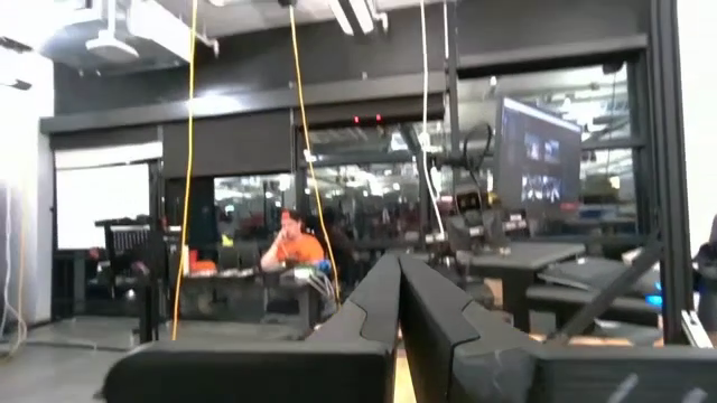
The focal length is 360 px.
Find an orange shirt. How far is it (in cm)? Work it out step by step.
Pixel: (303, 250)
Opposite edges: (278, 249), (322, 249)
Size in pixels = 322 - 278 = 44 px
Actual size ≈ 36.1 cm
Depth = focal length · actual size / size in pixels = 360 · 36.1 / 44 = 295.4 cm
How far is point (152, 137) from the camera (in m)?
4.053
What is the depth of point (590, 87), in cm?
330.6
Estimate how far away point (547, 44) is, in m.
3.079
